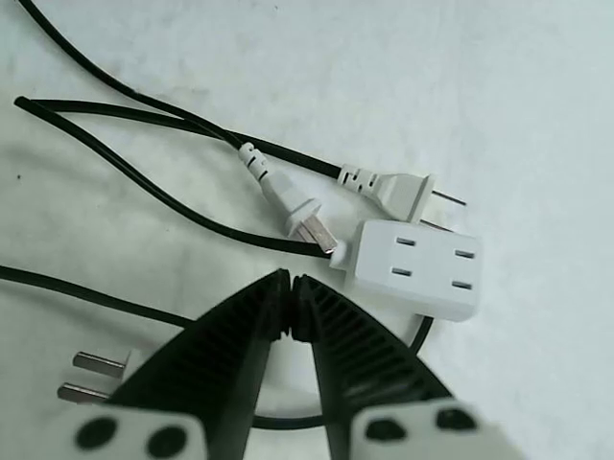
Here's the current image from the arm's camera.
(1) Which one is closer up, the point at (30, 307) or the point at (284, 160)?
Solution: point at (30, 307)
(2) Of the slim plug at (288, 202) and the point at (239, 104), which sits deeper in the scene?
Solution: point at (239, 104)
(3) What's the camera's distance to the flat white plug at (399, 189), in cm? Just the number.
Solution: 18.4
